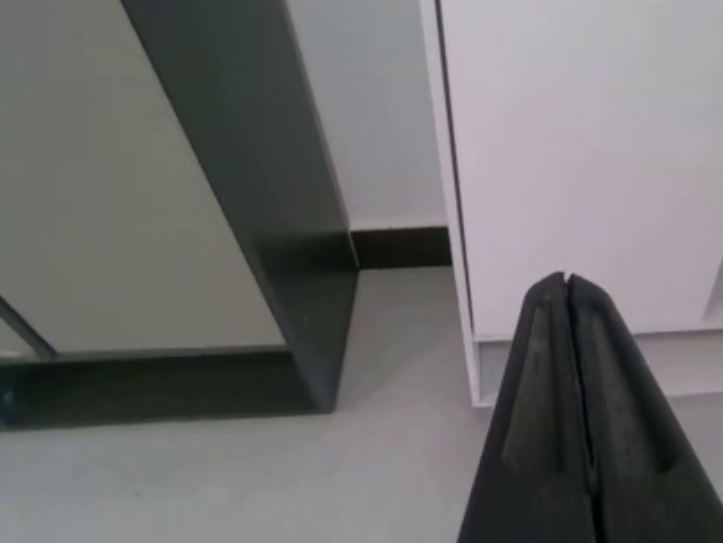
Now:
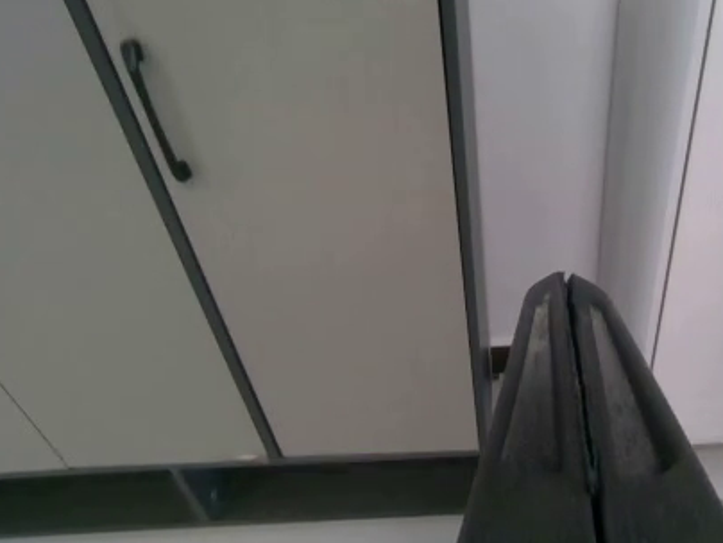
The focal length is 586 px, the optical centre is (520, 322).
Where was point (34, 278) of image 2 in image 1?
out of view
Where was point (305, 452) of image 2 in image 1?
[80, 348]
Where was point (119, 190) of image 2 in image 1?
out of view
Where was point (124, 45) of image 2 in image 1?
out of view
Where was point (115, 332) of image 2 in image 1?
out of view
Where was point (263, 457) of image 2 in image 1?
[31, 355]
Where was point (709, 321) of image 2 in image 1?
[522, 184]
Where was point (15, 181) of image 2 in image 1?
out of view
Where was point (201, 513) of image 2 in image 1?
out of view
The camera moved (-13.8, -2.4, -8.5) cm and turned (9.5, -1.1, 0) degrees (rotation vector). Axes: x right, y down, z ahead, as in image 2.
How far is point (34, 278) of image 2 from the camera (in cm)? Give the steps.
Same point in image 1: out of view, so can't triangulate
Estimated depth ≈ 38.9 cm
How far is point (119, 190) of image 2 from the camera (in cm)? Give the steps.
Same point in image 1: out of view, so can't triangulate
Estimated depth ≈ 35.5 cm
